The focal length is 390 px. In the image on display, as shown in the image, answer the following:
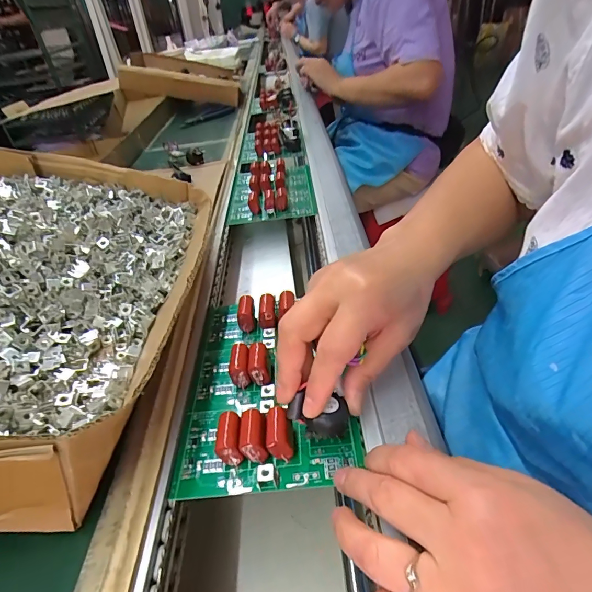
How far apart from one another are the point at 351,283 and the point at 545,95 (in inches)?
7.76

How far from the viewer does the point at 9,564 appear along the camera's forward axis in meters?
0.224

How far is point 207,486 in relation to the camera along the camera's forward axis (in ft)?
0.800

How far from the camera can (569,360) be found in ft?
0.689

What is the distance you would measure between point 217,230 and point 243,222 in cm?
5.0

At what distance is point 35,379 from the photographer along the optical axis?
0.274 metres

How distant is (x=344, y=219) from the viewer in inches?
18.91

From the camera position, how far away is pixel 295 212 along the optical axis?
53.4 cm

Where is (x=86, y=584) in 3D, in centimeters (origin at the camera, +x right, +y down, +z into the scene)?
(-10.4, 14.4, 19.5)

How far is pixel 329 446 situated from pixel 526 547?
0.123 metres

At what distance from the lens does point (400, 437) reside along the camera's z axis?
0.246 m

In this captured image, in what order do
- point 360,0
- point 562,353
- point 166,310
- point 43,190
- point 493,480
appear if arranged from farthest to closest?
point 360,0 > point 43,190 > point 166,310 > point 562,353 > point 493,480

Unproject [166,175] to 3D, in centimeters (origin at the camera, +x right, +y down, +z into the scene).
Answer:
(-23.1, -21.4, 69.6)

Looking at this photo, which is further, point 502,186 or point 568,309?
point 502,186

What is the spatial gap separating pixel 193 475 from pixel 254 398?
0.068 meters

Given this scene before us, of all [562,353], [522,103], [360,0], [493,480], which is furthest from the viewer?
[360,0]

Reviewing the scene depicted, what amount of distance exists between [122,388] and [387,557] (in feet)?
0.634

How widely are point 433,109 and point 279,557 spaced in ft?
3.481

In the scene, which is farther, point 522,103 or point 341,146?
point 341,146

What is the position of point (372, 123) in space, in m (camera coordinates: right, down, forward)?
(0.210, -0.473, 1.076)

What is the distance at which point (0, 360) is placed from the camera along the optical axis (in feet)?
0.919

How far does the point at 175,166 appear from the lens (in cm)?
73.4
